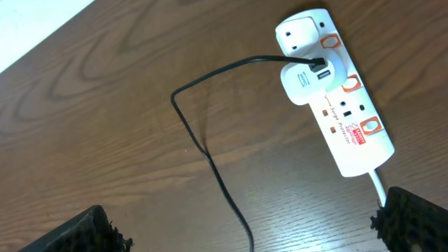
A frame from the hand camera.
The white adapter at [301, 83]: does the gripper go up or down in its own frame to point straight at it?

down

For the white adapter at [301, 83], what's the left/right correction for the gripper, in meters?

0.072 m to the right

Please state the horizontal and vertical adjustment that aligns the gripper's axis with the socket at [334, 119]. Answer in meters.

0.115 m to the right, 0.064 m down

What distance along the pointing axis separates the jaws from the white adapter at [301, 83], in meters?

around 0.228 m

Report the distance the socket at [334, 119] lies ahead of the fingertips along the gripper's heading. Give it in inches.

around 8.9 in

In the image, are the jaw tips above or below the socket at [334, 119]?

below

